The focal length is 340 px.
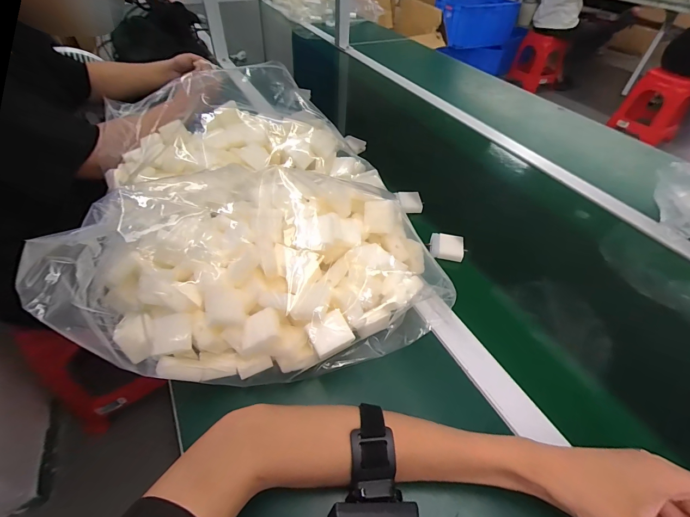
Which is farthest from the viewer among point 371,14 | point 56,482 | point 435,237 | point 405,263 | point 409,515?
point 371,14

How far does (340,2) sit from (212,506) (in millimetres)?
1366

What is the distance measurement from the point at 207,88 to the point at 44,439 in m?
0.95

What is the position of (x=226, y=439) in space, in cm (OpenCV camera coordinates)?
(-9.7, 14.9, 27.8)

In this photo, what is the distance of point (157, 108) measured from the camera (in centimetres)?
57.2

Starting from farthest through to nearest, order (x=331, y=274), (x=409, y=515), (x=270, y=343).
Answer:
(x=331, y=274)
(x=270, y=343)
(x=409, y=515)

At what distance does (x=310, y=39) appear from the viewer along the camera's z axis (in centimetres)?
147.1

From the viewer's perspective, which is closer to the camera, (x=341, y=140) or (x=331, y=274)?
(x=331, y=274)

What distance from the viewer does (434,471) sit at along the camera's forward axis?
0.29 metres

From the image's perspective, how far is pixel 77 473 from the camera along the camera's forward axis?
90.5 cm

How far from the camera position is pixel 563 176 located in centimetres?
66.1

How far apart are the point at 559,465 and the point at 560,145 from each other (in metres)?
0.82

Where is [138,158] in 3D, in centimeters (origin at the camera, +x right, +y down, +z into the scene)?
(-36.3, -17.6, 59.3)

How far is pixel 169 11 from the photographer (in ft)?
3.54

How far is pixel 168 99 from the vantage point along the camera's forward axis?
0.59m

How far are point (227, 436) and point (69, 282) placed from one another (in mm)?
183

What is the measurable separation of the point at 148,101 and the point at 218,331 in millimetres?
456

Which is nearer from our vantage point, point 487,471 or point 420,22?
point 487,471

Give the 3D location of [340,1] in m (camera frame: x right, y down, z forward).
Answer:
(-0.014, -0.859, 1.128)

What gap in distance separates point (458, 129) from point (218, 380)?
0.82 metres

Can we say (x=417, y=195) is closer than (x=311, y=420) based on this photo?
No

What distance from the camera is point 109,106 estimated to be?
1.809ft

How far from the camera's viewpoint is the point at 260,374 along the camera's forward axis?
1.193ft
